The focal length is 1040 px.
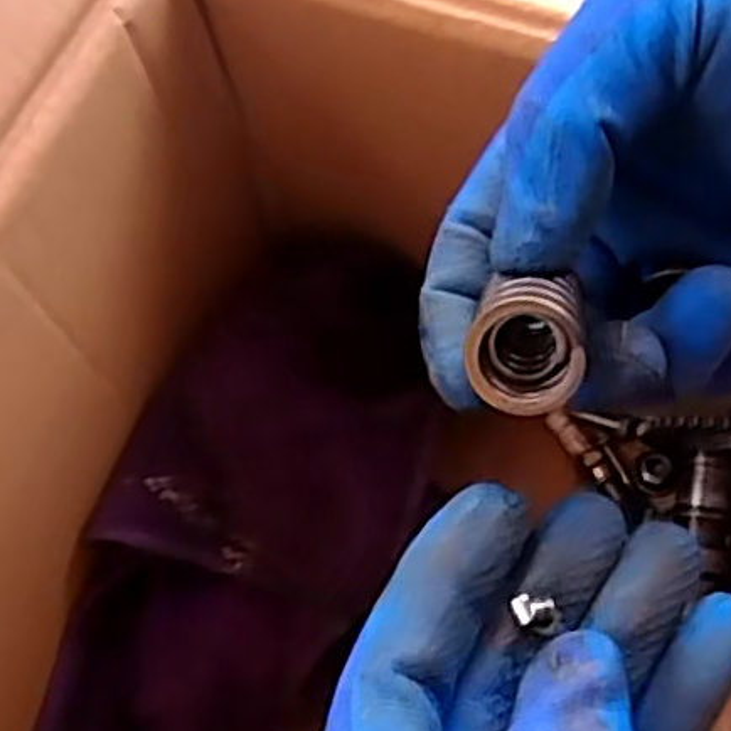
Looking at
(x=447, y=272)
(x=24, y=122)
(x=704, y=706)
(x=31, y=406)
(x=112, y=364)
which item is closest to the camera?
(x=704, y=706)

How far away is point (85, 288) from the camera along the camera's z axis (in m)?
0.323

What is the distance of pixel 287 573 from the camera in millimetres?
367

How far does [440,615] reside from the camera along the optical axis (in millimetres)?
204

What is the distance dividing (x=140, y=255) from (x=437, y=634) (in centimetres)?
19.0

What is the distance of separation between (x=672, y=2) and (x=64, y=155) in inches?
6.74

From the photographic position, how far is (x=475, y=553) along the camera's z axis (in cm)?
21.0

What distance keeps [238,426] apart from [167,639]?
78mm

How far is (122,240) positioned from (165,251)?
0.109 ft

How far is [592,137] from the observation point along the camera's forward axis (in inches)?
8.00

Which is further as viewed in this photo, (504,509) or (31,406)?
(31,406)

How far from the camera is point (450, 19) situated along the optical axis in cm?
29.0

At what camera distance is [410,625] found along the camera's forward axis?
203 mm

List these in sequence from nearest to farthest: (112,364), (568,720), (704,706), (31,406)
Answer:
1. (568,720)
2. (704,706)
3. (31,406)
4. (112,364)

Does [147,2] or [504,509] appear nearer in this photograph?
[504,509]

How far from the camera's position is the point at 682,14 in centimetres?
19.7

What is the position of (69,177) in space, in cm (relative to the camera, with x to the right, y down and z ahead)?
(-8.1, -5.2, 30.1)

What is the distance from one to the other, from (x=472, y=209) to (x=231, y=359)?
0.527ft

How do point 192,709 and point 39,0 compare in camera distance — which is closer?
point 39,0

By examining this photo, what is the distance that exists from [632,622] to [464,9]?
0.172 m

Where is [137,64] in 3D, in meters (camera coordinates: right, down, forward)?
(-0.064, -0.086, 0.311)

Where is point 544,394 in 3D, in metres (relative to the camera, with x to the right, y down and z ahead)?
(0.035, 0.006, 0.199)

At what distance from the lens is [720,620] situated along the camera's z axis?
209 millimetres
